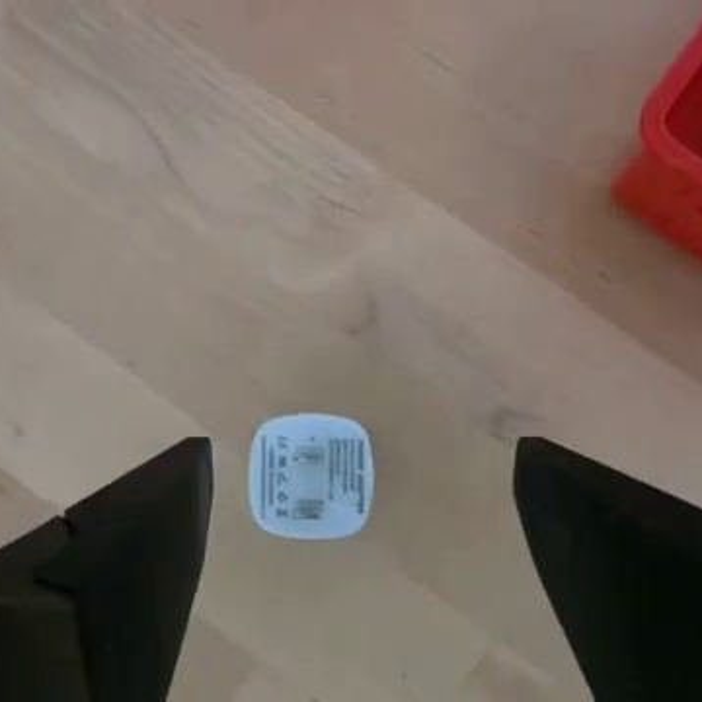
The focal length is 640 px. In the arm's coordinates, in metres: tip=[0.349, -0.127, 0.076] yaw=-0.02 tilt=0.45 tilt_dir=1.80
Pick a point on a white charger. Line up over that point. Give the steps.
White charger: at (312, 474)
Spot straight below the gripper: (368, 450)
Gap right in the image ≈ -0.012 m
Gap up in the image ≈ -0.005 m
Image right, in the arm's axes = (cos(yaw), sin(yaw)) = (cos(-0.02), sin(-0.02)) = (1.000, -0.020)
Image up, in the arm's axes = (-sin(yaw), cos(yaw)) = (0.020, 1.000)
Move = gap right × image right + gap up × image up = -0.012 × (1.000, -0.020) + (-0.005) × (0.020, 1.000) = (-0.012, -0.005) m
New position = tip + move = (0.349, -0.127) + (-0.012, -0.005) = (0.337, -0.132) m
Length of the move = √((-0.012)² + (-0.005)²) = 0.013 m
Lined up already (within 0.02 m)? 0.013 < 0.02, so yes
